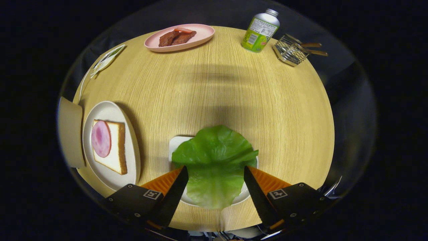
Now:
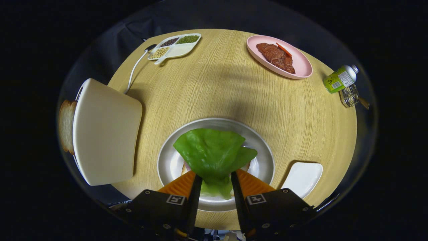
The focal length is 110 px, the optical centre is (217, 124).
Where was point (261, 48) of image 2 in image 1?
[161, 38]
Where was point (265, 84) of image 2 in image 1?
[149, 66]
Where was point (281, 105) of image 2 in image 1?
[157, 78]
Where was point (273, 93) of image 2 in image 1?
[153, 71]
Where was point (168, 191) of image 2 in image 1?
on the gripper
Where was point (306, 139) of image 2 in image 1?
[193, 105]
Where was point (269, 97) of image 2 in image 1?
[147, 76]
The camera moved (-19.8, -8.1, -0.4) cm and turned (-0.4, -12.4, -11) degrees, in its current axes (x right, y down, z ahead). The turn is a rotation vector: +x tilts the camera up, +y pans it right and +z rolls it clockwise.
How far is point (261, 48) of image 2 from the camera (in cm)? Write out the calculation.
Same point in image 1: (161, 38)
Lens distortion: too large to triangulate
Depth by eye ~ 22.3 cm
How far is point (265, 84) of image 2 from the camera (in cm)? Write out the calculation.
Same point in image 1: (149, 66)
Lens distortion: too large to triangulate
Depth by eye ~ 21.9 cm
